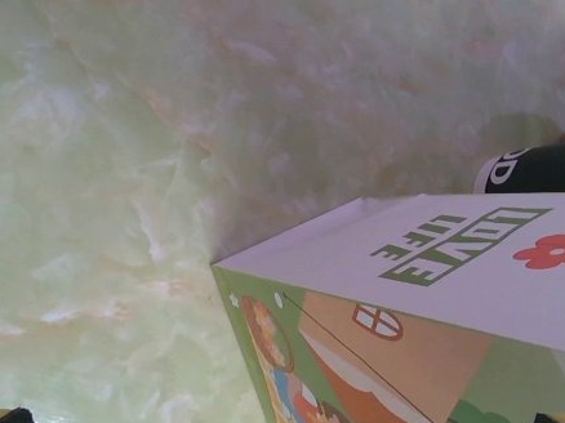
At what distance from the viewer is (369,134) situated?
32.5 cm

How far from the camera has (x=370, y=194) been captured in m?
0.327

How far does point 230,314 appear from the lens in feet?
0.901

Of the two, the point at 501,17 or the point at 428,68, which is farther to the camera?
the point at 501,17

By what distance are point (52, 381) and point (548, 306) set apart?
214 mm

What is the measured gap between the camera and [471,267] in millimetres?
169

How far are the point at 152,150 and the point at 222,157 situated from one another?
3.8 centimetres

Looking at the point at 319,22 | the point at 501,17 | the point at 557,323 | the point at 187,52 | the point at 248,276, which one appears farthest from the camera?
the point at 501,17

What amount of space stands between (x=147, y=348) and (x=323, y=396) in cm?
9.8

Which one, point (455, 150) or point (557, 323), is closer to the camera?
point (557, 323)

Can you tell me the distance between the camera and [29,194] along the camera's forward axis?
8.97 inches

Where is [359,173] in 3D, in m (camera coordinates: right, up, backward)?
(0.048, 0.023, -0.322)

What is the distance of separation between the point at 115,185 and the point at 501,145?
28.7cm

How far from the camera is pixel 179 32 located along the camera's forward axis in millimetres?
262

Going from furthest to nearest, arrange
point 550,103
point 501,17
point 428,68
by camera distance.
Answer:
point 550,103 → point 501,17 → point 428,68

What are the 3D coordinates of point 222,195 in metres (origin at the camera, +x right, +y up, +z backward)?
(-0.033, 0.008, -0.275)

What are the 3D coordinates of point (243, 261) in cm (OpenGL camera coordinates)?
(-2.0, -2.6, -25.8)

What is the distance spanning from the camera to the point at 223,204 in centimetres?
27.6

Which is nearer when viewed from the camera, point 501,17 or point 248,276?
point 248,276

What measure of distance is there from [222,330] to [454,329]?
0.545 ft

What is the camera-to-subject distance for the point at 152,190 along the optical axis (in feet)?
0.841

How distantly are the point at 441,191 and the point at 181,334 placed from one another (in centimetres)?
20.6

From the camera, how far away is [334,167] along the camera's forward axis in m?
0.312
